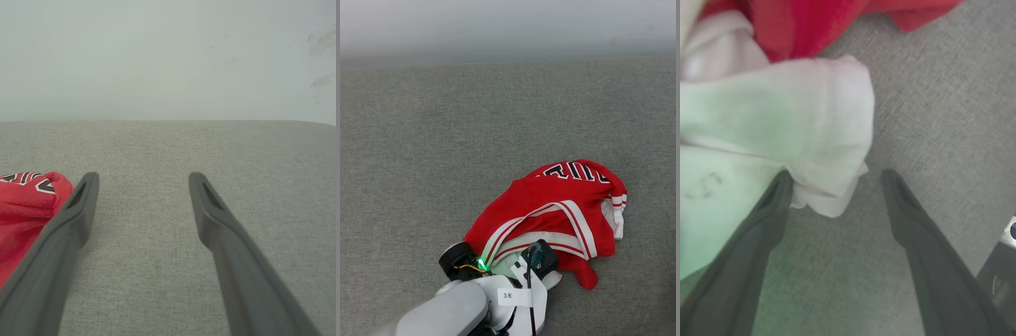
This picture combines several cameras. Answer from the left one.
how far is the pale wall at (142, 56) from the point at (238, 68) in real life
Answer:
22.2 cm.
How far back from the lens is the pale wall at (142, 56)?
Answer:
51.5 cm.
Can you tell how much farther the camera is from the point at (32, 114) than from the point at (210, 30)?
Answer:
10.5 cm.
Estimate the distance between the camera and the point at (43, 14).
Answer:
45.5 cm.
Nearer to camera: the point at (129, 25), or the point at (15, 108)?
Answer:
The point at (129, 25).
